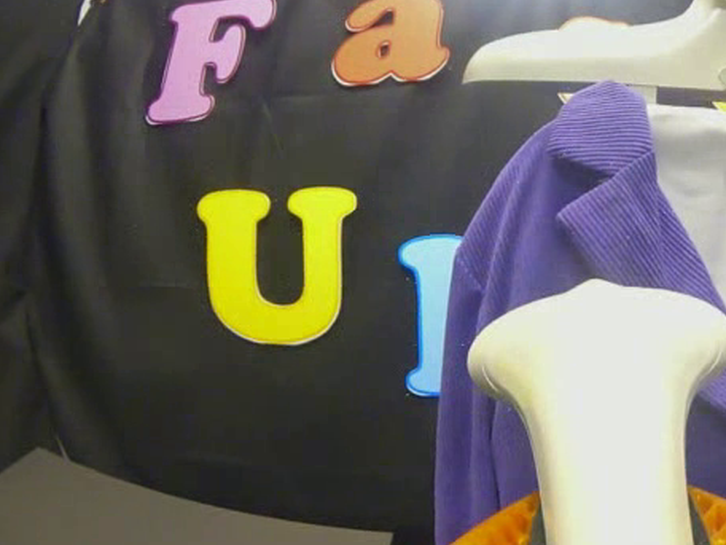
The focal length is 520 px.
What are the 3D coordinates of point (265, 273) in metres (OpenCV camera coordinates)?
(-0.186, 0.002, 0.966)

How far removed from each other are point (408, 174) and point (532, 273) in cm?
63.4

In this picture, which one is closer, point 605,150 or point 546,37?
point 605,150

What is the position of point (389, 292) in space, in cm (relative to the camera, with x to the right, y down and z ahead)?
(4.6, 3.9, 92.1)

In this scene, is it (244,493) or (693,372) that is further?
(244,493)

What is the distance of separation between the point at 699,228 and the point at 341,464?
0.858 m

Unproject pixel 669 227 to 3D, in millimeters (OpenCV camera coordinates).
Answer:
(174, -31, 260)

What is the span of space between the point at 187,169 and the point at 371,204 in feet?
1.282

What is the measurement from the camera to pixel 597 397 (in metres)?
0.125

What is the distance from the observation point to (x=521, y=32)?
2.779 feet

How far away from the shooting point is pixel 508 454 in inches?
12.04

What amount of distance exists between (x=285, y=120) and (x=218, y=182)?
0.179 metres

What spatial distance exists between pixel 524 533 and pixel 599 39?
36.2cm

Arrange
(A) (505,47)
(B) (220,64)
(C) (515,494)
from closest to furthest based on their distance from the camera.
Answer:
1. (C) (515,494)
2. (A) (505,47)
3. (B) (220,64)

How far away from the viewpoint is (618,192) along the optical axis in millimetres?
266

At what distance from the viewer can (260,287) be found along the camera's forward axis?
0.970 meters

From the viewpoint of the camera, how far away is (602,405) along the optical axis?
12.3cm

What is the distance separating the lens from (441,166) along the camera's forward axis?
2.927 ft

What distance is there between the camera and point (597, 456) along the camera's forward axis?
0.112 metres

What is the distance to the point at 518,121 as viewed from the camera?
0.856 meters

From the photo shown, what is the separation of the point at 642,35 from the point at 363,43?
70.5 cm

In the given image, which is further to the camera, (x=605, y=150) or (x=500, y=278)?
(x=500, y=278)

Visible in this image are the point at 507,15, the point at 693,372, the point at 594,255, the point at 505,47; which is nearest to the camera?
the point at 693,372
